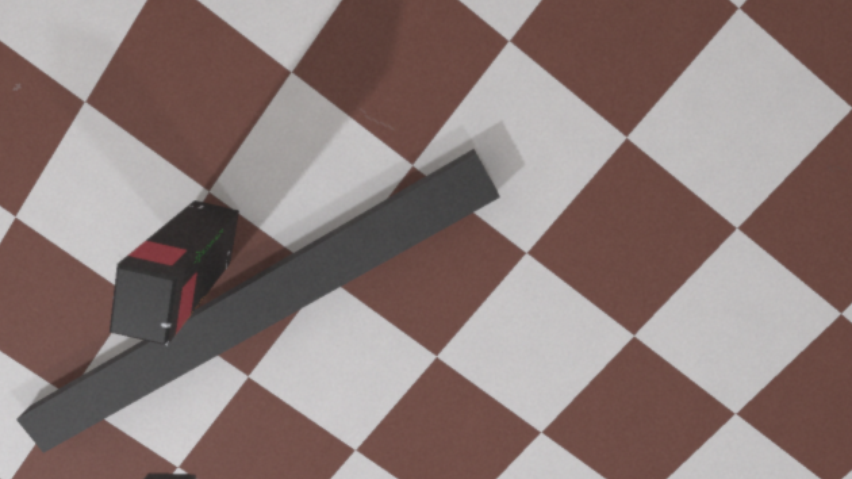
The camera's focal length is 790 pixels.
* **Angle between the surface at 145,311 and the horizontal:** 0°
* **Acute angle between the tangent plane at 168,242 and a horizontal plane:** 90°
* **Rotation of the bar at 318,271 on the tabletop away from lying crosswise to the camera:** 30°
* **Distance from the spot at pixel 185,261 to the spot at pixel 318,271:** 6 cm
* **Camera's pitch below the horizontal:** 74°
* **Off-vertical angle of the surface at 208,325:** 90°
